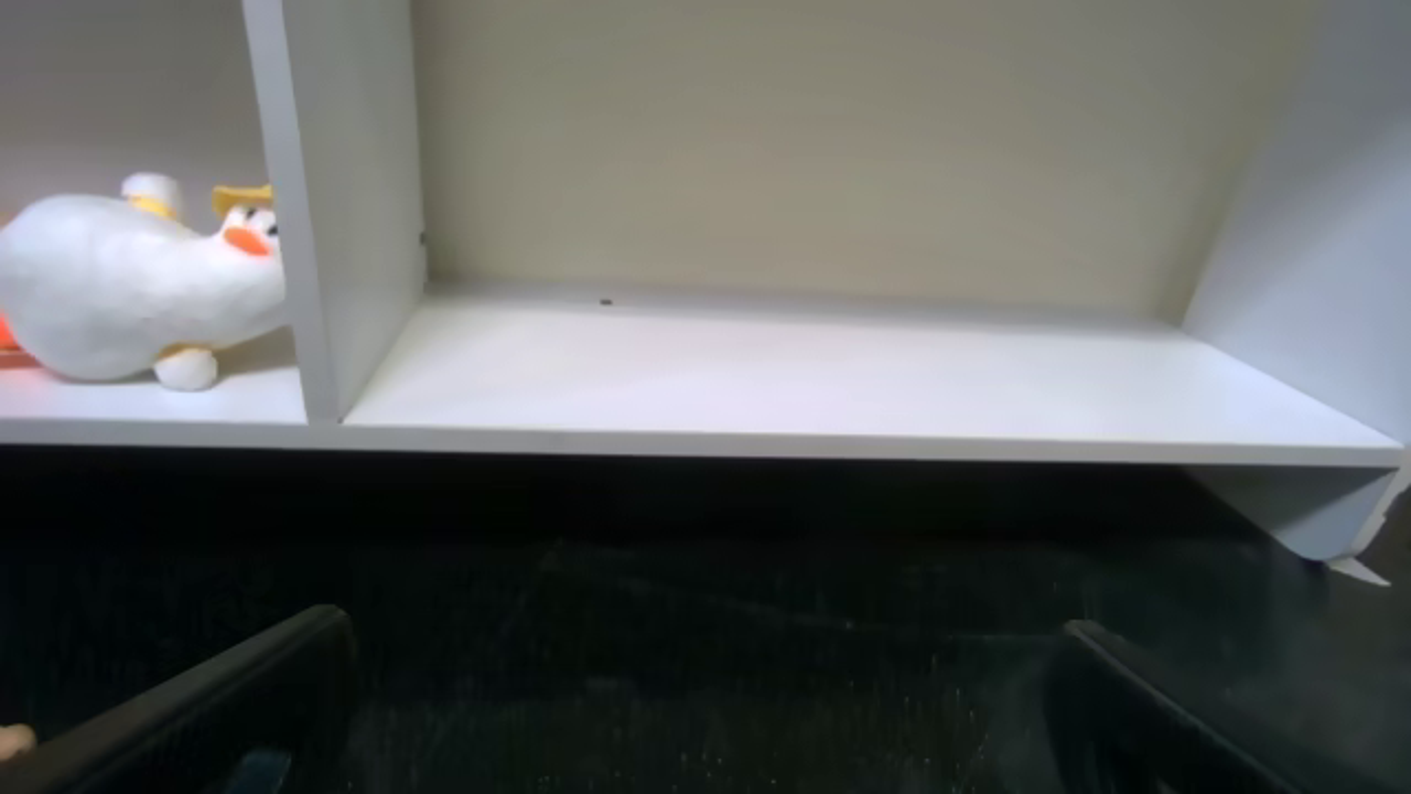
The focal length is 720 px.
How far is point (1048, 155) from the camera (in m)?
0.477
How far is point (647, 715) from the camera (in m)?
0.297
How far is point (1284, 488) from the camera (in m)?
0.448
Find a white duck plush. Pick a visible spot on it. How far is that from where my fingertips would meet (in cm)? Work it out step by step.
Where the fingertips would meet: pixel (704, 626), depth ≈ 9.9 cm
White duck plush: pixel (135, 294), depth ≈ 28.6 cm
Forward = object depth - fingertip depth = 28.6 - 9.9 = 18.7 cm
Right of the fingertips ≈ -22.6 cm
Down from the fingertips ≈ -7.4 cm
Straight-line distance = √(forward² + right² + down²) = √(18.7² + (-22.6)² + (-7.4)²) = 30.3 cm
